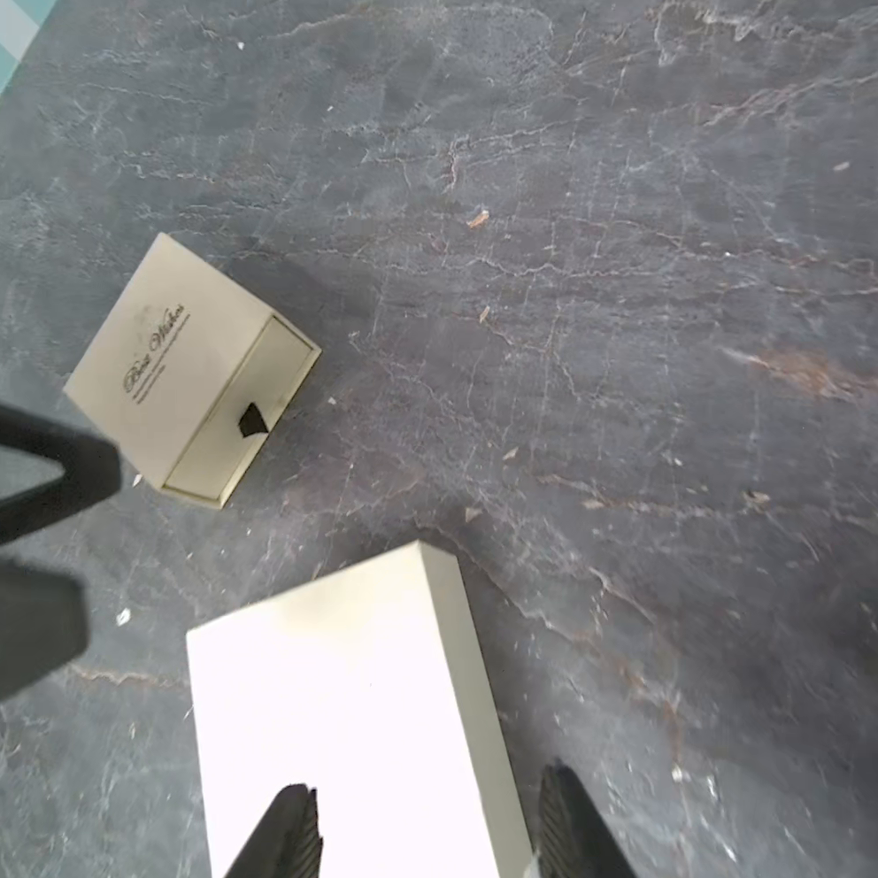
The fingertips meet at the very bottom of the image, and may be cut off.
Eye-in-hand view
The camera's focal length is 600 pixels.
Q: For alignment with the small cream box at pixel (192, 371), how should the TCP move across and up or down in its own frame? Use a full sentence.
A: Getting the TCP in line with the small cream box at pixel (192, 371) takes 9.0 cm left and 2.4 cm up.
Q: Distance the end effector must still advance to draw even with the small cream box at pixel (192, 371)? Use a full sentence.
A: The approach-axis offset between the TCP and the small cream box at pixel (192, 371) is 16.4 cm.
